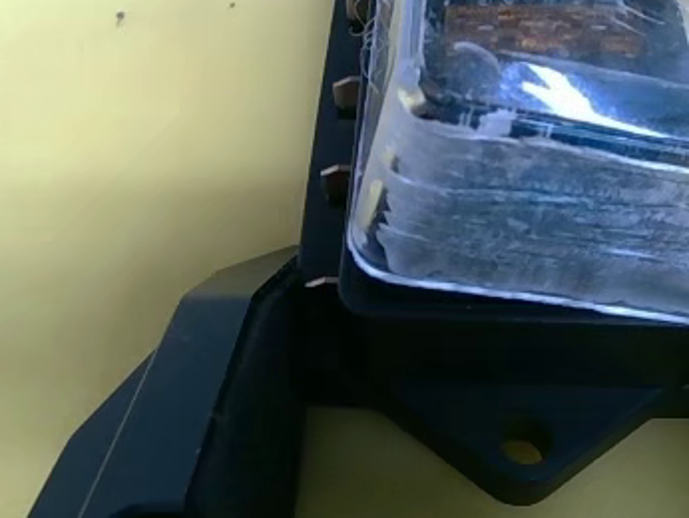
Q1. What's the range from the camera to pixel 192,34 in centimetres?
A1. approximately 13.2 centimetres

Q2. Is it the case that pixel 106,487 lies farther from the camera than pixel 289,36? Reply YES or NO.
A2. NO

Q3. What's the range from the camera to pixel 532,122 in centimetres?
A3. approximately 6.0 centimetres

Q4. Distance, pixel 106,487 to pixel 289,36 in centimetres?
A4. approximately 8.8 centimetres

